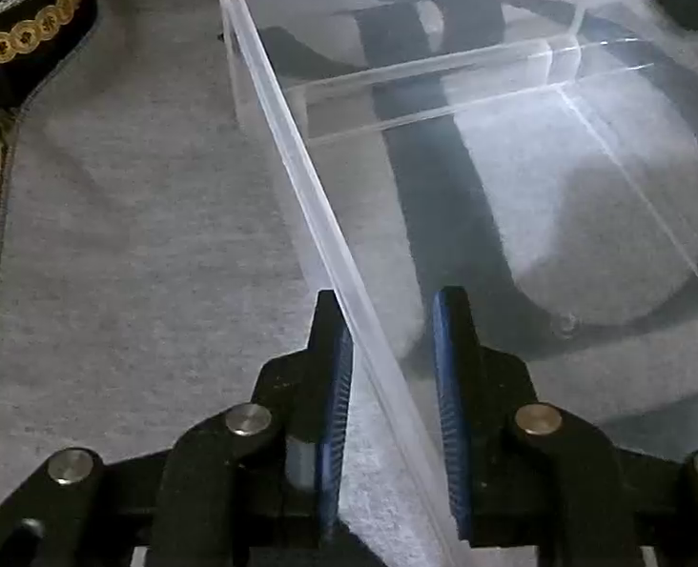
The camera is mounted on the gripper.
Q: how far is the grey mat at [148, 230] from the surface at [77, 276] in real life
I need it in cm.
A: 3.2 centimeters.
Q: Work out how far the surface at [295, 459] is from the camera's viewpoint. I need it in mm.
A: 80 millimeters.
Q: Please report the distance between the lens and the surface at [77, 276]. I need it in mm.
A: 197 millimeters.
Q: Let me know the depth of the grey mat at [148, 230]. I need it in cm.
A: 20.7 centimeters.
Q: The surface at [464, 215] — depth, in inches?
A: 8.3 inches.
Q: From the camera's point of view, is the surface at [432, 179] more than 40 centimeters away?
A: No.
